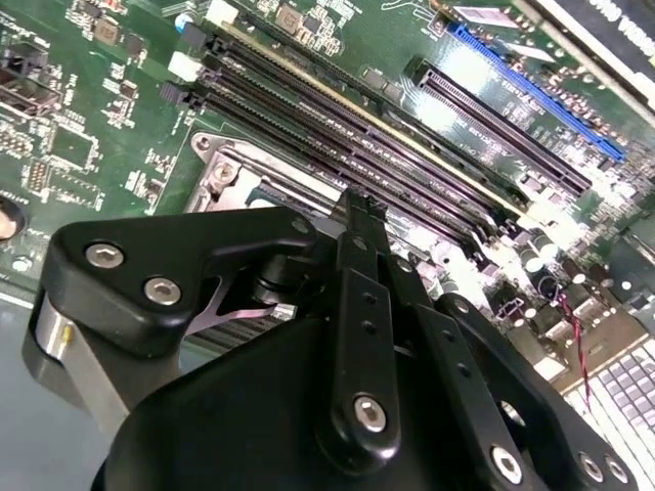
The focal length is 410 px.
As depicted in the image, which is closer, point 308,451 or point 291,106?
point 308,451

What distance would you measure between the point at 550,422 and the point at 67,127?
7.38 inches

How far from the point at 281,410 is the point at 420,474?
2.5cm

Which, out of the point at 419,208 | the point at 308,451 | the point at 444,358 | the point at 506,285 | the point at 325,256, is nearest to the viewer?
the point at 308,451

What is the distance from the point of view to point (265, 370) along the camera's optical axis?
0.07 metres

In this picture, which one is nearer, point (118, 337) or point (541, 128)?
point (118, 337)

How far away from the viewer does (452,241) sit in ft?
0.63

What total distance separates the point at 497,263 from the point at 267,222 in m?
0.12

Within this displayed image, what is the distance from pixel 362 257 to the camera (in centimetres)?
11.1

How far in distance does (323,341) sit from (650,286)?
181mm

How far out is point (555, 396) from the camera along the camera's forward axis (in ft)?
0.30

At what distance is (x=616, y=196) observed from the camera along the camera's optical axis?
0.602 ft

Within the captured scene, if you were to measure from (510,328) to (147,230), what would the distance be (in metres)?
0.21

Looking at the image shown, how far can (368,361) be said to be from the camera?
0.239 feet

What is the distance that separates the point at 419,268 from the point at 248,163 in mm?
95

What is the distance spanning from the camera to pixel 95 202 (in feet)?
0.58

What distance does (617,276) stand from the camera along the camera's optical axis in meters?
0.20

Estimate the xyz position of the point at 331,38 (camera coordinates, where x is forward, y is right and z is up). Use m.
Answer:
(0.144, 0.002, 0.073)

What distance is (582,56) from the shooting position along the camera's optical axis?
0.08 m

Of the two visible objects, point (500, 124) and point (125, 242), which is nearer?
point (125, 242)

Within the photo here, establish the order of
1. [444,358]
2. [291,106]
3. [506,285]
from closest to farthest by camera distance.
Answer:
[444,358], [291,106], [506,285]

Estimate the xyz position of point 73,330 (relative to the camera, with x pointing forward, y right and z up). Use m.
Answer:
(0.071, -0.044, -0.015)

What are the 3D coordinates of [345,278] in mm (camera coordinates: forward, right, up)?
(94, 5, -8)
